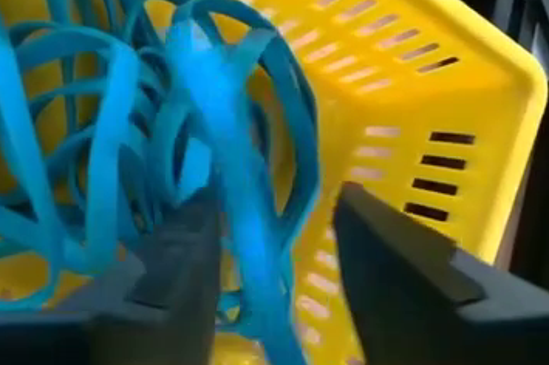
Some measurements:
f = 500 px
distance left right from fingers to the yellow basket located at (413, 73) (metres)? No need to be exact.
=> Right 0.04 m.
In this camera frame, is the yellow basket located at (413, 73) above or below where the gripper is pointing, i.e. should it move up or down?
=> Up.
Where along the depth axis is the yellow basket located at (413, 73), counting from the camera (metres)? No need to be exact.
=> 0.14 m.
